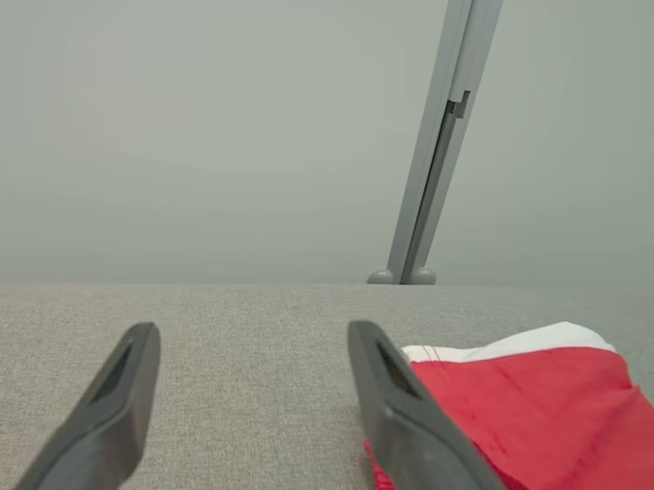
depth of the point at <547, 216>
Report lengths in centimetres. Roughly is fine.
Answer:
78 cm
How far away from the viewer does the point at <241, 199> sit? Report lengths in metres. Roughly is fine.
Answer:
0.66 m
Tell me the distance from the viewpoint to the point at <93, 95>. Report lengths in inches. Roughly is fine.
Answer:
22 in
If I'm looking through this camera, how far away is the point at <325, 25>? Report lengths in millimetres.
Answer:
593 mm
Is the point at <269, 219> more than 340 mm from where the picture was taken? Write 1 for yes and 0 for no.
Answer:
1
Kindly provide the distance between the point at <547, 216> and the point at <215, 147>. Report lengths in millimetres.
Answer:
514 mm
